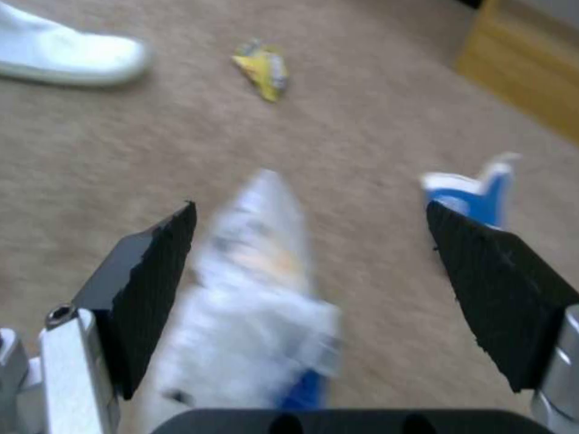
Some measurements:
> how far is the surface at 59,351 from the surface at 147,320 in real life
Reply in plain English.
It comes to 1.0 inches.
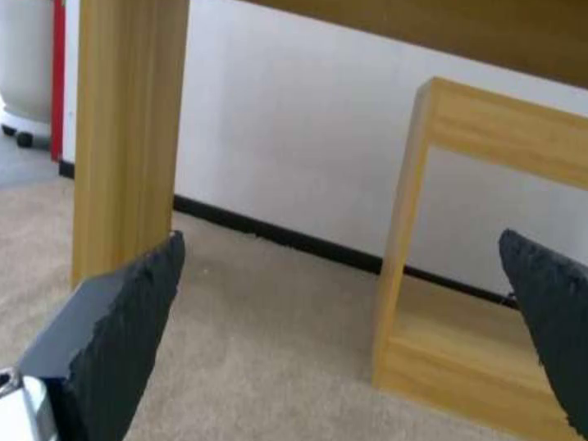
> how far is the surface at 517,192 from the surface at 342,435 in real life
Reply in plain English.
It comes to 34.6 inches.
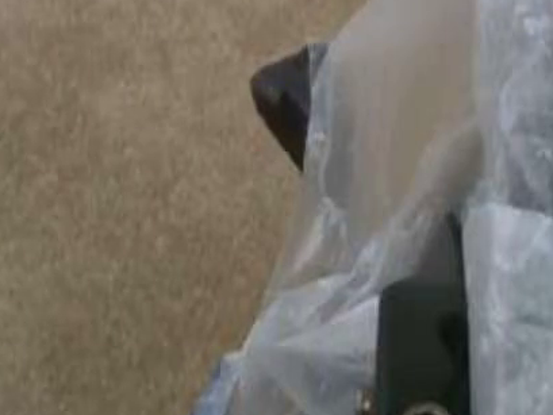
> how far is the surface at 356,368 from the surface at 223,79 in real life
Reply in plain English.
It comes to 14.9 inches.
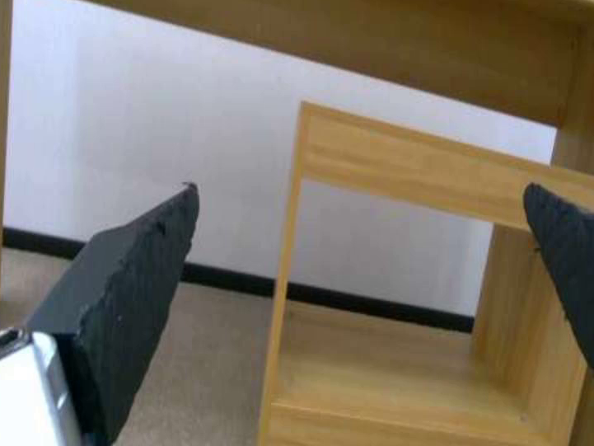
> how far is the surface at 402,231 from the surface at 590,138 in real life
Reply in plain English.
It comes to 20.5 inches.
